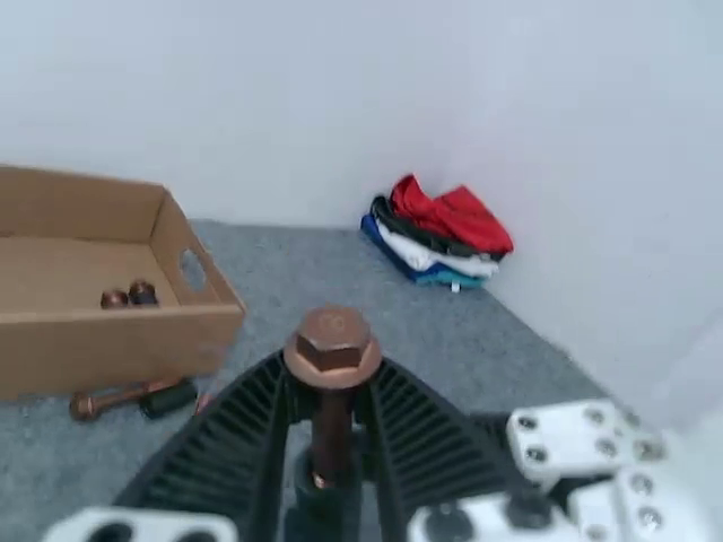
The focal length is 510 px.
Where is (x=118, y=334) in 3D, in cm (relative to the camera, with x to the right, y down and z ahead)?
(-15.1, 4.0, 31.9)

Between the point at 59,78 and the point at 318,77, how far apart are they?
10.41 inches

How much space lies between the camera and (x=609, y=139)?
0.66m

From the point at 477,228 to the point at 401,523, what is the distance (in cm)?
71.5

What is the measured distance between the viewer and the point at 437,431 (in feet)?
0.32

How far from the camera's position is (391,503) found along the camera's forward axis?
0.277 feet

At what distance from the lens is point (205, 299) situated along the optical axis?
415mm

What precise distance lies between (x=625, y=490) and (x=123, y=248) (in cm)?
47.3

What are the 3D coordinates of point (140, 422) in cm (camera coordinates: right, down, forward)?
(-14.2, 9.8, 33.2)

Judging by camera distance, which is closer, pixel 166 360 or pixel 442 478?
pixel 442 478

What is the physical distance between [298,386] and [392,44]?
0.60m

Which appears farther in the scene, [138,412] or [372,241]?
[372,241]

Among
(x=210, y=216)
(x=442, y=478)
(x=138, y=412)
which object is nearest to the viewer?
(x=442, y=478)

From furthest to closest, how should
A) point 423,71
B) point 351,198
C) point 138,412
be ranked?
point 351,198 → point 423,71 → point 138,412

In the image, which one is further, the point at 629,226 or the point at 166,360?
the point at 629,226

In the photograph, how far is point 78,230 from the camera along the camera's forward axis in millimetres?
461

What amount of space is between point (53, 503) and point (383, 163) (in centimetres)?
58.1

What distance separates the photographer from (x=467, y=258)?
736mm

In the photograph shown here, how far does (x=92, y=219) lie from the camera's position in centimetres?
46.2

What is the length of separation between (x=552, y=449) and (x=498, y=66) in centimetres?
74.3

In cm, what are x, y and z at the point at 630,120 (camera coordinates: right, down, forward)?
(33.7, -18.8, 63.7)

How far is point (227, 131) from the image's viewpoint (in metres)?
0.56

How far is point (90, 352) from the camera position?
0.32 meters
